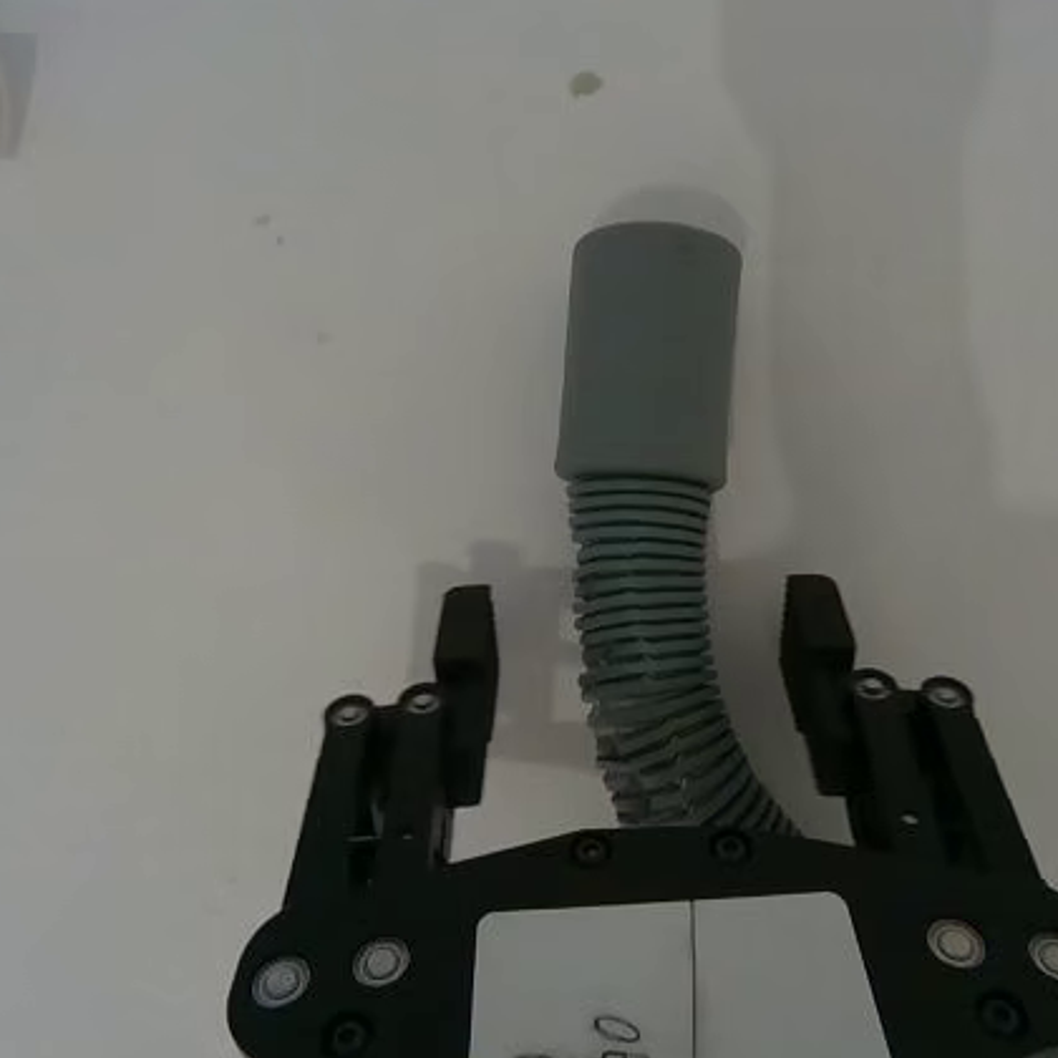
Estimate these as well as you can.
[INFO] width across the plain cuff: 25 mm
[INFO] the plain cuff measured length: 36 mm
